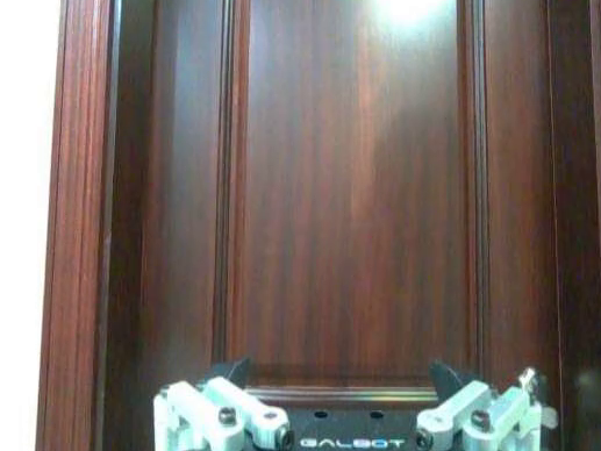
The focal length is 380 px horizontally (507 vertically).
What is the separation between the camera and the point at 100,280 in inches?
20.34

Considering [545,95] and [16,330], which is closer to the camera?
[16,330]

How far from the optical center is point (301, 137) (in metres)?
0.629

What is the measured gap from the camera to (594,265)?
500mm

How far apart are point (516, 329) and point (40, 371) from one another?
0.682 meters

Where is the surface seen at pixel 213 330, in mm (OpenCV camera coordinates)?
(-135, 124, 598)

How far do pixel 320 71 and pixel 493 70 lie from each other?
29.0cm

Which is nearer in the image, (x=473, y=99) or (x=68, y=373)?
(x=68, y=373)

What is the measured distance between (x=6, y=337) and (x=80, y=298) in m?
0.114

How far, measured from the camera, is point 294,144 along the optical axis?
629 mm

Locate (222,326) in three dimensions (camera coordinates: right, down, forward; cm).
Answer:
(-12.1, 11.9, 59.9)

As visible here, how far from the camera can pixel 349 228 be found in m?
0.608

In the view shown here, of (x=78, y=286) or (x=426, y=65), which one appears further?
(x=426, y=65)

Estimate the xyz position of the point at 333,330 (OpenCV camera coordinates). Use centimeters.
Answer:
(5.2, 12.4, 59.0)

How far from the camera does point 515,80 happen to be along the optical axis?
618 mm

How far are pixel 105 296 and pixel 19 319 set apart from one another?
12.1cm

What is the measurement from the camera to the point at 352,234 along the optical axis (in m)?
0.606

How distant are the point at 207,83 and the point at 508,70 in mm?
503

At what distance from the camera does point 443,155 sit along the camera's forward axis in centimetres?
61.3

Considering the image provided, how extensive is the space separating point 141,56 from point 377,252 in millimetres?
436

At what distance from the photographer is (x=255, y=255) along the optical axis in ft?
2.003
